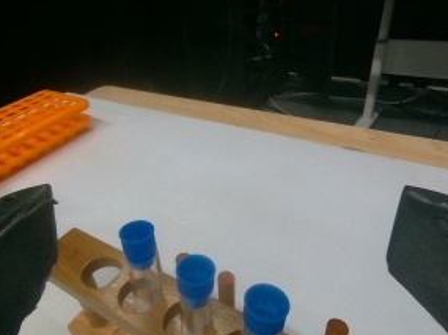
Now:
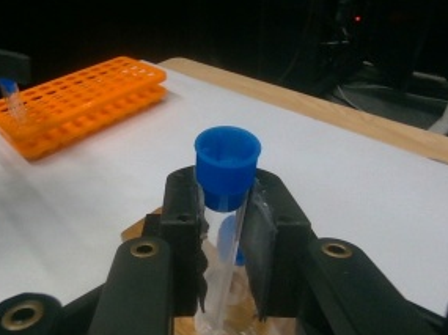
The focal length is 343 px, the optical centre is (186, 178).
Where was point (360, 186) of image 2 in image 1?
[282, 181]
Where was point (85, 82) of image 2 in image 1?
[5, 119]
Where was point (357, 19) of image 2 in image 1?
[276, 35]
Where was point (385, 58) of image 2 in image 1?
[306, 67]
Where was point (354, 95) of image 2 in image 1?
[285, 103]
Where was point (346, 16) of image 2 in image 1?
[265, 33]
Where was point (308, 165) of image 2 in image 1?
[233, 170]
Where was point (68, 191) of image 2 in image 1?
out of view
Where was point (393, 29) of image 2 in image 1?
[308, 40]
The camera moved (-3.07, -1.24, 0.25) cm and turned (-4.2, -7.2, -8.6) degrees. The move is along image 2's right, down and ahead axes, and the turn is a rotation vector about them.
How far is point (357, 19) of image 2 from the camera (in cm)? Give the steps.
Same point in image 1: (276, 35)
Lens distortion: small
Corrected for the turn = (276, 35) rotated by (4.2, 7.2, 8.6) degrees = (352, 17)
Parallax in x = 352 - 357 = -5 px, too small to triangulate
Depth ≈ 188.4 cm
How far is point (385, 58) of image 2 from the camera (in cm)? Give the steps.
Same point in image 1: (306, 67)
Lens distortion: small
Corrected for the turn = (306, 67) rotated by (4.2, 7.2, 8.6) degrees = (380, 56)
Parallax in x = 380 - 385 = -5 px, too small to triangulate
Depth ≈ 171.9 cm
